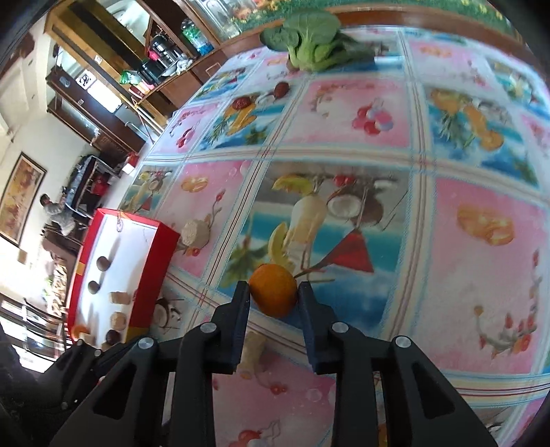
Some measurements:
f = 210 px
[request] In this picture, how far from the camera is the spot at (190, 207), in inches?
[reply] 9
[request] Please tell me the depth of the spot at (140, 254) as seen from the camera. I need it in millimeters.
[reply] 228
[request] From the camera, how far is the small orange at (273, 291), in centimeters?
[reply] 11
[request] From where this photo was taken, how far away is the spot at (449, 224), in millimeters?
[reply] 102
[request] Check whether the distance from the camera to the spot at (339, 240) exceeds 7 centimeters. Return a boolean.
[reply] true
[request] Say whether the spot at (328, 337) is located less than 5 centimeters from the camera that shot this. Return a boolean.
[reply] false
